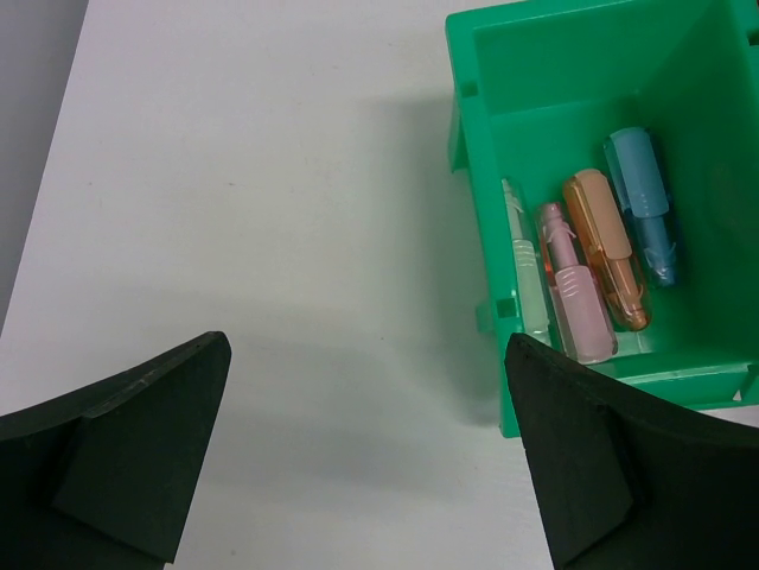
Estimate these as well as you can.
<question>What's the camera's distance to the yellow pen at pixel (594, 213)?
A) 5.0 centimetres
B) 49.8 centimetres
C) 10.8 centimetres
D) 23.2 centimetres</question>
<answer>D)</answer>
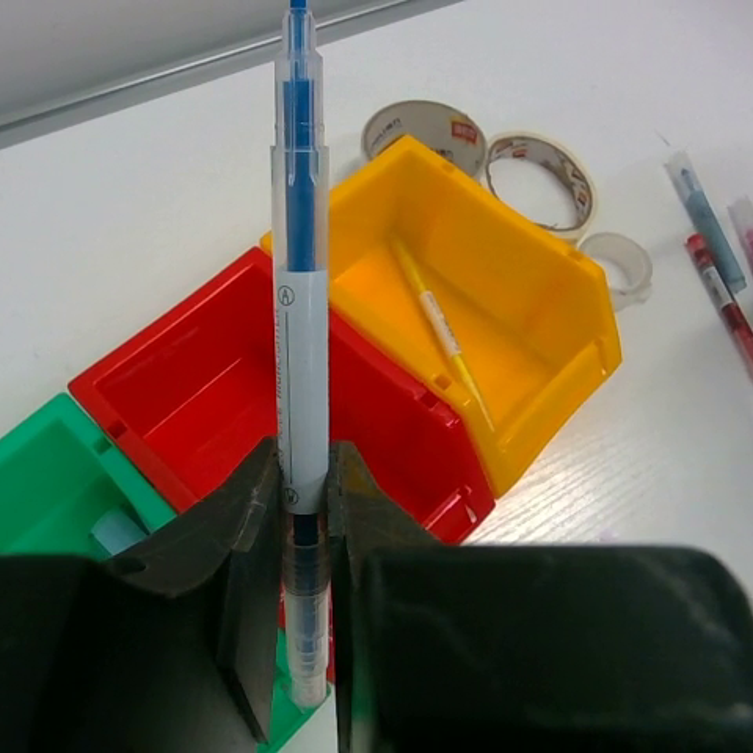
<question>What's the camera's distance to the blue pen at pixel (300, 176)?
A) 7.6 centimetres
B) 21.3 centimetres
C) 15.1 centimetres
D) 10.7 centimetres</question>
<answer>D)</answer>
